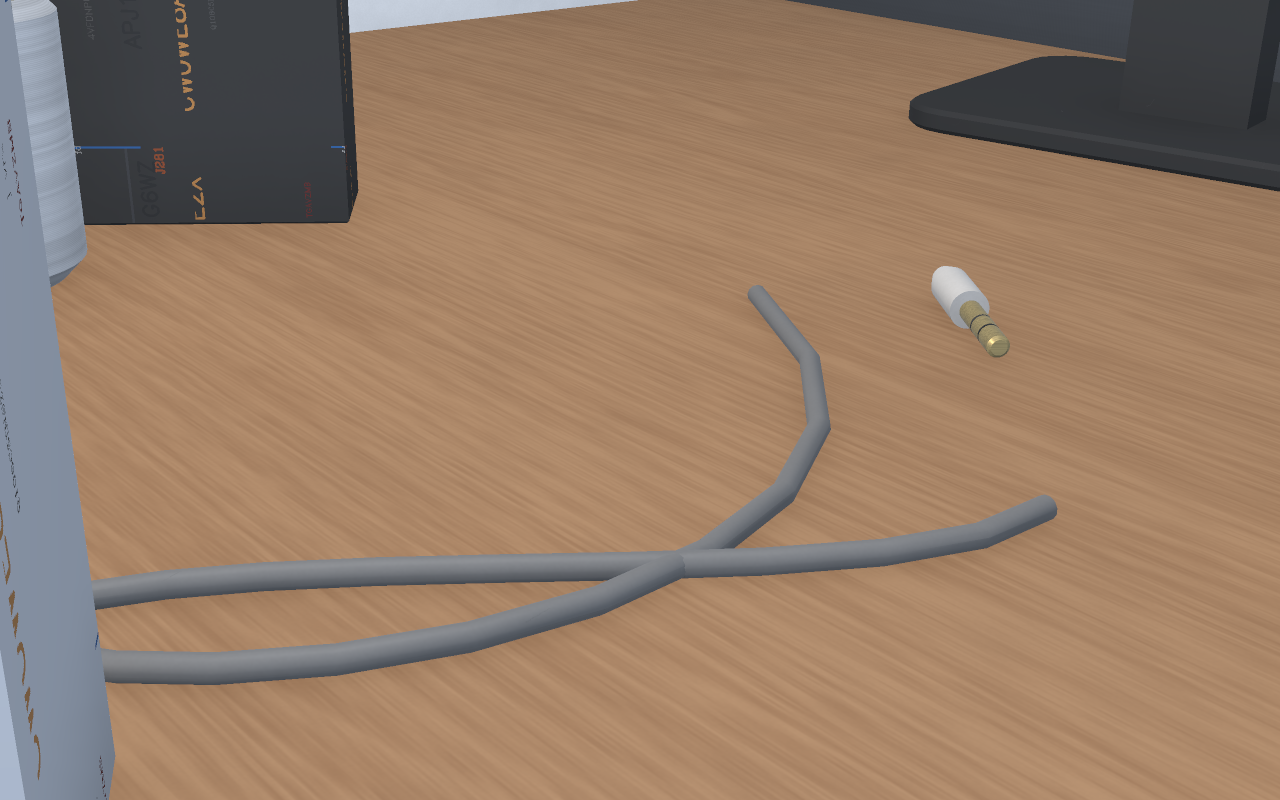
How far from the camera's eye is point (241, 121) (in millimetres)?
506

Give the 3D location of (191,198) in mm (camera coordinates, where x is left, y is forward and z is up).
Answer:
(150, 515, 67)

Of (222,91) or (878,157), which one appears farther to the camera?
(878,157)

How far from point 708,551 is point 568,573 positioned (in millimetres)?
28

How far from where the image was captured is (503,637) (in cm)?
27.7

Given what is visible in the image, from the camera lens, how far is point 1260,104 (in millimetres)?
642

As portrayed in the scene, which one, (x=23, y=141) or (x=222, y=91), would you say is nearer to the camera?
(x=23, y=141)

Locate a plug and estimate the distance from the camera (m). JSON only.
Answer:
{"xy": [968, 308], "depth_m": 0.430}

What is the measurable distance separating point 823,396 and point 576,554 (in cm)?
10.1

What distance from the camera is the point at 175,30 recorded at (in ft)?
1.62

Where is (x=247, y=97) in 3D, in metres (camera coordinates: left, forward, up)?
(0.128, 0.504, 0.099)

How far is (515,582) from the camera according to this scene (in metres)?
0.30

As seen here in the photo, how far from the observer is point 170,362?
0.40m

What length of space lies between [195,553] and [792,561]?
119 mm

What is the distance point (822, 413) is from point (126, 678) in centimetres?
17.3

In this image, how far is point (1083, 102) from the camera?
68.0 centimetres

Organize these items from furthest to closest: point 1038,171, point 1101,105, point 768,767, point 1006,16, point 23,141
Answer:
point 1006,16 → point 1101,105 → point 1038,171 → point 768,767 → point 23,141

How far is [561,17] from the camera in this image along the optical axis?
930 millimetres
